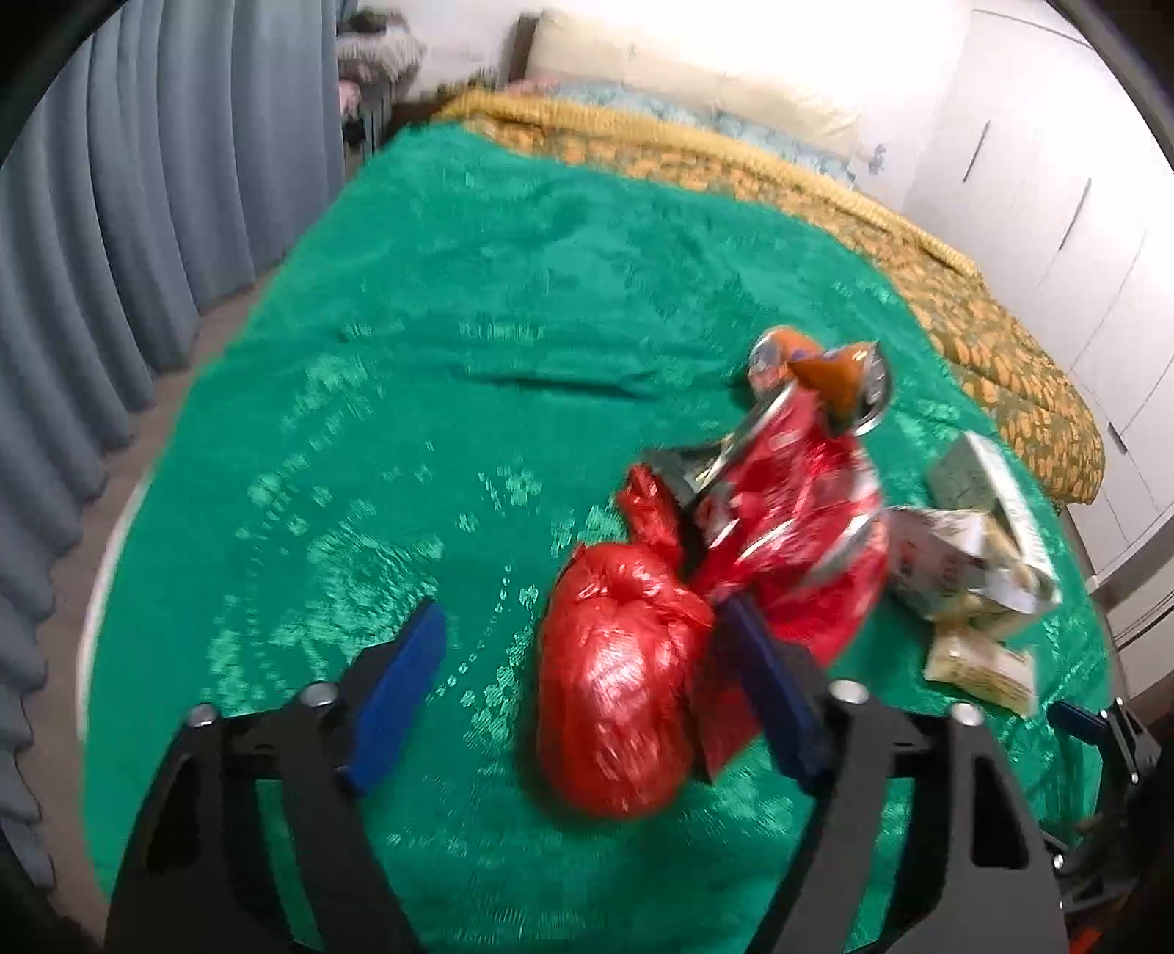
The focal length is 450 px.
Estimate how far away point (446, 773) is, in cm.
10.7
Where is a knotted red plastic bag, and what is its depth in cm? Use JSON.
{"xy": [624, 661], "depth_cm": 10.5}
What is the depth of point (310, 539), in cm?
14.1
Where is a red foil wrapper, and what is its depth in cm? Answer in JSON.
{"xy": [793, 514], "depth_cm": 12.8}
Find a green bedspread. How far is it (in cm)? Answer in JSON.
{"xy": [441, 309], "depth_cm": 23.6}
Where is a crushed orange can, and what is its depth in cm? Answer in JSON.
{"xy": [815, 375], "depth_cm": 21.1}
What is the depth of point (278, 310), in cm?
21.7
